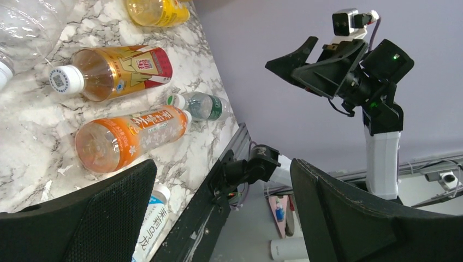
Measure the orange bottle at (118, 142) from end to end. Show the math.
True size ≈ 16.9 cm
Opposite edges: (77, 151), (187, 128)
Size in pixels = √((187 - 77)² + (151 - 128)²) = 112 px
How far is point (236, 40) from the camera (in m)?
0.799
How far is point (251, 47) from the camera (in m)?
0.795
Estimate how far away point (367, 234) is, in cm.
6.9
